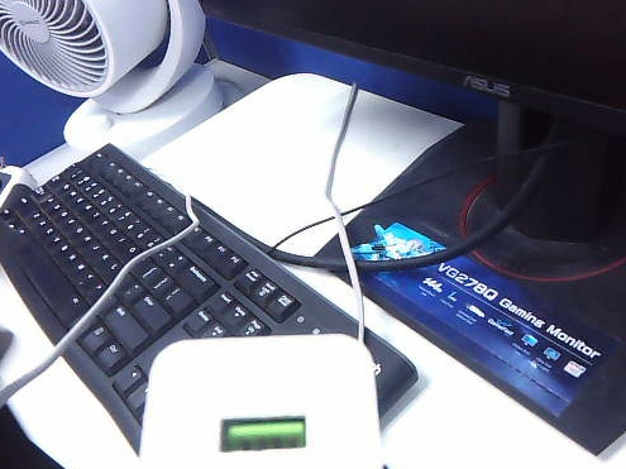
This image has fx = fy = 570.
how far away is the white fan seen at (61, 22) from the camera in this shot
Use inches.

Depth: 24.6in.

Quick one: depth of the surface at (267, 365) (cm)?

9.0cm, roughly.

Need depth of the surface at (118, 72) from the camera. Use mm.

639mm or so.

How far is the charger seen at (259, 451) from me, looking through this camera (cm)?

Roughly 8.4cm from the viewpoint.

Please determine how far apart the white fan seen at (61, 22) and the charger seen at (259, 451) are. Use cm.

65.2cm

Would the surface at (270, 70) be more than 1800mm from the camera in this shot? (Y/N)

N

